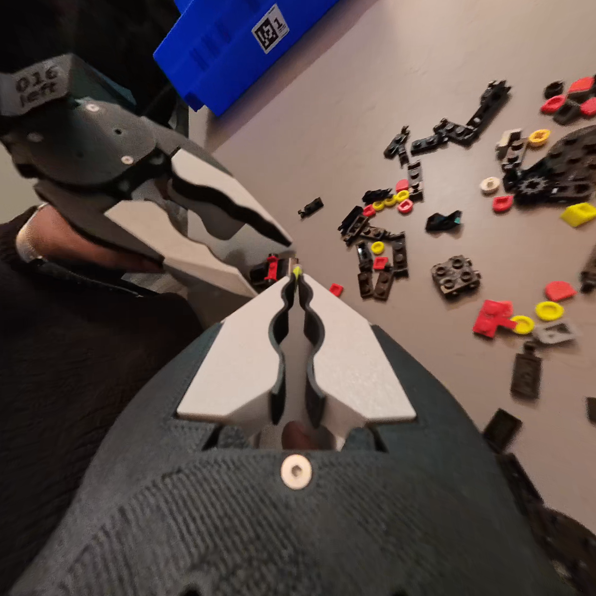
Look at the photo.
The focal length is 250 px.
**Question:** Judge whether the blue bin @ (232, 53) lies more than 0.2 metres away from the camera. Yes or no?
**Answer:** yes

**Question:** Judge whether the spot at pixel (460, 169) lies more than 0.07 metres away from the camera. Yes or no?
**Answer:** yes

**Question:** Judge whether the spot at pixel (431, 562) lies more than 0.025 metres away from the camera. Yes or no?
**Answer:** yes

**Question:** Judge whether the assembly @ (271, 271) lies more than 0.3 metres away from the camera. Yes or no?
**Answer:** no

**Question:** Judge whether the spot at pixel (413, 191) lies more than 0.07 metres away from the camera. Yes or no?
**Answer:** yes

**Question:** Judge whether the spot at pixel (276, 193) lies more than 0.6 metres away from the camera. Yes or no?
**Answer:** no

